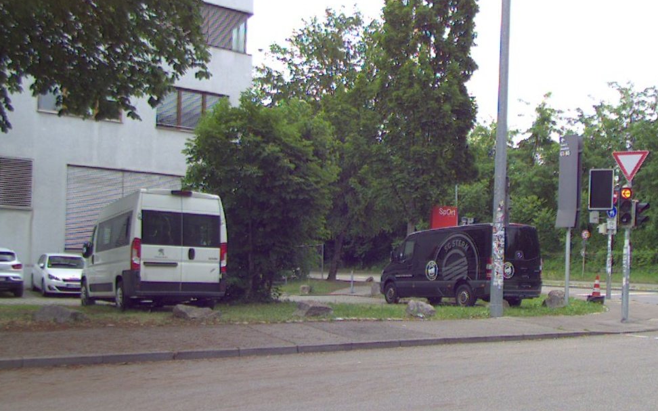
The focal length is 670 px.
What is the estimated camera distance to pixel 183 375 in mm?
8036

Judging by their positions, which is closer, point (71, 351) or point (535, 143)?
point (71, 351)

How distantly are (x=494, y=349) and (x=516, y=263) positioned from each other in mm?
7730

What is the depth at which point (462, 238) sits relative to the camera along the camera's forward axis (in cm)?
1886

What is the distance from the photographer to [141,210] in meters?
13.5

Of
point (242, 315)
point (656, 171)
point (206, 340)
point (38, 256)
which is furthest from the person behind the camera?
point (656, 171)

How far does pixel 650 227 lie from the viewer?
4577 cm

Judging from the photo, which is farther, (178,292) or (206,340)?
(178,292)

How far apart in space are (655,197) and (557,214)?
3142 centimetres

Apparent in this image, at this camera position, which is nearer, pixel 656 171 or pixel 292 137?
pixel 292 137

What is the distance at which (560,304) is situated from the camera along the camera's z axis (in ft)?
58.2

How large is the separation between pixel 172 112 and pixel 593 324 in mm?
21694

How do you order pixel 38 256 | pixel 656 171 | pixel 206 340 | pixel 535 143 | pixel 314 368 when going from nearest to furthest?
pixel 314 368, pixel 206 340, pixel 38 256, pixel 656 171, pixel 535 143

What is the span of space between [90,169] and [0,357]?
68.7ft

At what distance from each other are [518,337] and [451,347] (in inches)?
78.9

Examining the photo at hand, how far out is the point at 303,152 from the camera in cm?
1696

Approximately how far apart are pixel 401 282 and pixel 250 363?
12743 mm

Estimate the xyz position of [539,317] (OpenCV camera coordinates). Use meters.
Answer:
(4.84, 2.47, 15.10)

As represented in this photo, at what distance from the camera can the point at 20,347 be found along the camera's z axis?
8951mm

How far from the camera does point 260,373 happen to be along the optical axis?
818cm

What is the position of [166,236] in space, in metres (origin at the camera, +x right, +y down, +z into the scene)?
(-3.28, 0.61, 13.54)

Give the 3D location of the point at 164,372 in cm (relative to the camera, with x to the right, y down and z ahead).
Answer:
(-206, 201, 827)

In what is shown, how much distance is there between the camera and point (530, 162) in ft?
180
